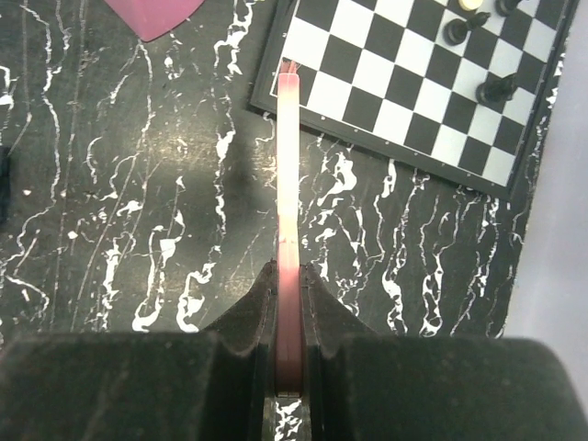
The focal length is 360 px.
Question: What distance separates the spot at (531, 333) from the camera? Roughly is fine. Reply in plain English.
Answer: From the viewpoint of this photo, the spot at (531, 333) is 0.45 m away.

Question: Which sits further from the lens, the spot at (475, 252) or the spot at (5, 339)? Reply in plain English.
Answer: Of the spot at (5, 339) and the spot at (475, 252), the one sitting further away is the spot at (475, 252).

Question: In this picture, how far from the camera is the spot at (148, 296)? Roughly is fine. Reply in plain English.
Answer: The distance between the lens and the spot at (148, 296) is 0.34 m.

